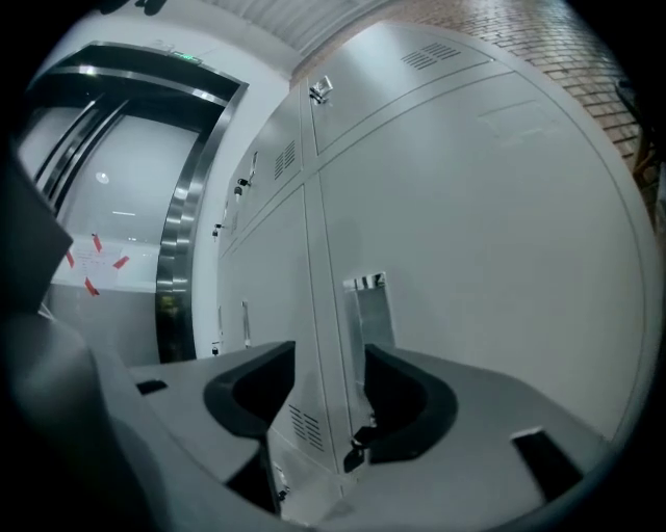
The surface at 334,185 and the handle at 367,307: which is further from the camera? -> surface at 334,185
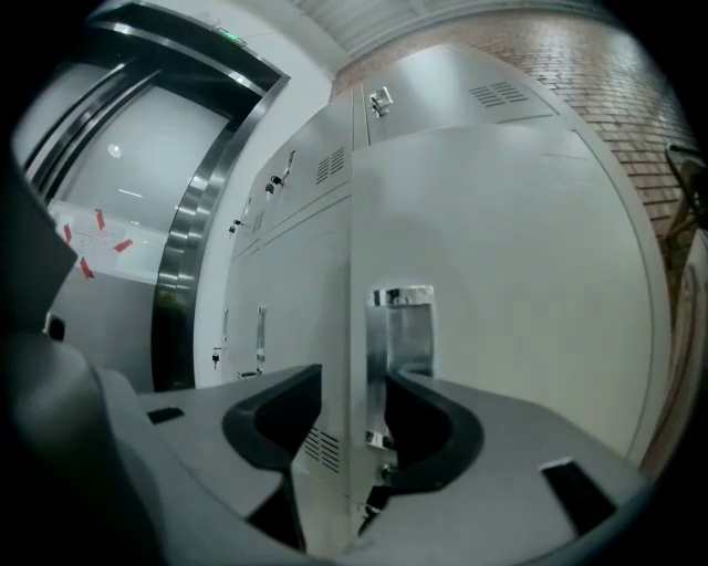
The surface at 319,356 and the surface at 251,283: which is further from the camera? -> surface at 251,283
